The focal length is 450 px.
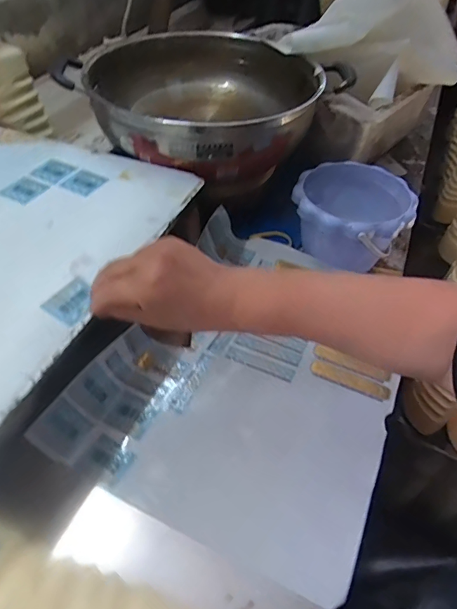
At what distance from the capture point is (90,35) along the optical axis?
116.2 cm

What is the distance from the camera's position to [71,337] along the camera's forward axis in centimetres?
39.6

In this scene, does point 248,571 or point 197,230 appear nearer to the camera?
point 248,571

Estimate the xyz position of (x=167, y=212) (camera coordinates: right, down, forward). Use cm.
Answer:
(-7.0, -10.4, 51.0)

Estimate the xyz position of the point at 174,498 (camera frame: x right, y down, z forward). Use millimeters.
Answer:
(-52, 188, 434)

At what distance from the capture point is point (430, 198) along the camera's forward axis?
1.176 meters

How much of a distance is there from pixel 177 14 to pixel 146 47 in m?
1.033

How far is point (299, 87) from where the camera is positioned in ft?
2.250

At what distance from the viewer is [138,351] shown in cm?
52.6

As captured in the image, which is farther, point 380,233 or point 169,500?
point 380,233

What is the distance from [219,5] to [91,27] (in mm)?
450

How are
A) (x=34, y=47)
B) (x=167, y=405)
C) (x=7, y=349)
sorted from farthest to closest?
(x=34, y=47) → (x=167, y=405) → (x=7, y=349)

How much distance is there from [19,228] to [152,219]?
0.483ft

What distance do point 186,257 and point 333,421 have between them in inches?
9.66

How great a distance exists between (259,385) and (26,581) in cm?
30.7

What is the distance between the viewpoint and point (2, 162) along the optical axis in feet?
1.900

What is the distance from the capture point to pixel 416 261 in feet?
3.940

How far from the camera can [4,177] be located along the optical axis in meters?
0.559

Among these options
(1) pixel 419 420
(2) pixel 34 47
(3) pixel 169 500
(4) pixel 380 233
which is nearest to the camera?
(3) pixel 169 500

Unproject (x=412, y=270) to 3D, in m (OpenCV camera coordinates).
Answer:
(0.494, -0.091, 1.205)

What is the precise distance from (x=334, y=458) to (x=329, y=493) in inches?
1.42

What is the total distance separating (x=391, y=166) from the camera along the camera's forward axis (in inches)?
34.03
